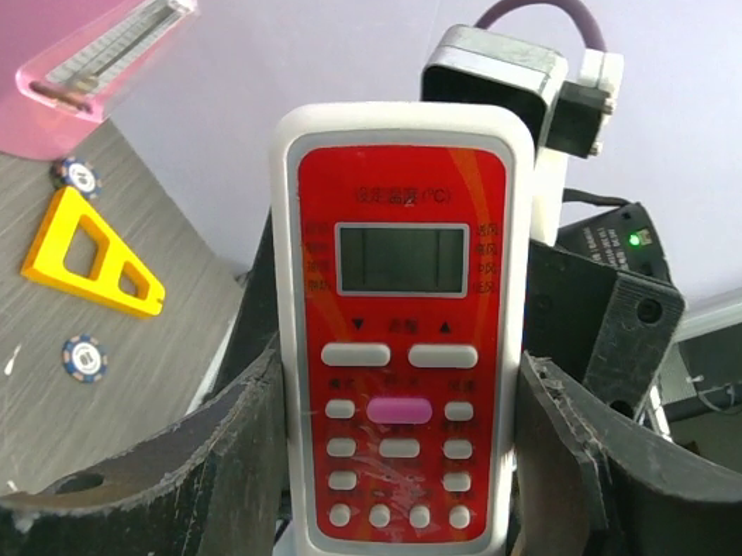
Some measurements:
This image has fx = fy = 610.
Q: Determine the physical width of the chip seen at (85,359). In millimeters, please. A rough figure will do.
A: roughly 35 mm
